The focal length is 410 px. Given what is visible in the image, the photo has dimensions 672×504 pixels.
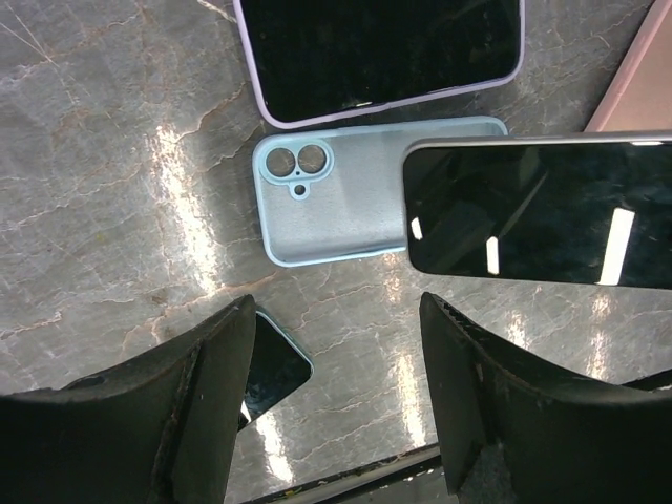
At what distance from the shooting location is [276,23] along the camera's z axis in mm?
196

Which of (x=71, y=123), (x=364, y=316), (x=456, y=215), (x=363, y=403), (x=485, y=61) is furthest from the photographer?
(x=363, y=403)

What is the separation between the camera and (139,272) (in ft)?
0.773

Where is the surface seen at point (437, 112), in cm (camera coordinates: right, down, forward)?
(5.6, -8.3, 24.3)

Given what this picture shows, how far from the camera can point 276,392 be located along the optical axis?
0.279 meters

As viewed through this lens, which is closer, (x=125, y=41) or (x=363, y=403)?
(x=125, y=41)

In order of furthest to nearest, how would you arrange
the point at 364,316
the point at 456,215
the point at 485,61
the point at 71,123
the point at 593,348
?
the point at 593,348
the point at 364,316
the point at 485,61
the point at 71,123
the point at 456,215

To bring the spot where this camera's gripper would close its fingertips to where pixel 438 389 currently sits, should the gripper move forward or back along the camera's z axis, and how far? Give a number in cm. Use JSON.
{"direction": "back", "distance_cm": 2.7}

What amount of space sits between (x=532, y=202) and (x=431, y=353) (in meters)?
0.078

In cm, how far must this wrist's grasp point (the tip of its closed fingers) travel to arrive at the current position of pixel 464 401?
6.2

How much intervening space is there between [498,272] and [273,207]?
5.02 inches

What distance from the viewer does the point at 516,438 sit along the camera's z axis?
6.9 cm

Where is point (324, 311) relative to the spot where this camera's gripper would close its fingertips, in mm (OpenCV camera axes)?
(-10, 19, 124)

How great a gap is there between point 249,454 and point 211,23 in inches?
11.03

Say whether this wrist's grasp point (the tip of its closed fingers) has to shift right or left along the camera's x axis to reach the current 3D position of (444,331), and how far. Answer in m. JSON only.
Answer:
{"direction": "right", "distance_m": 0.030}

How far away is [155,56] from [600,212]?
213 millimetres

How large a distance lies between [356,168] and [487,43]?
0.098 meters

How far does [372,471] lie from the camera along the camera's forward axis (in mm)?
340

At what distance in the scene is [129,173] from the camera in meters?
0.216

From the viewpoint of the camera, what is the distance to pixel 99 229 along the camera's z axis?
0.728 ft

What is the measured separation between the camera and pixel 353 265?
266mm

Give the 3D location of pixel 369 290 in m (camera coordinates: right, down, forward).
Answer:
(0.018, 0.024, 0.275)

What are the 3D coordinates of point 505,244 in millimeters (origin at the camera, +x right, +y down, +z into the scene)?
(72, -4, 181)

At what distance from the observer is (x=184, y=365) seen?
85mm

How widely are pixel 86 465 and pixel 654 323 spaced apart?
432mm

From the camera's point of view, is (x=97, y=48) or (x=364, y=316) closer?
(x=97, y=48)
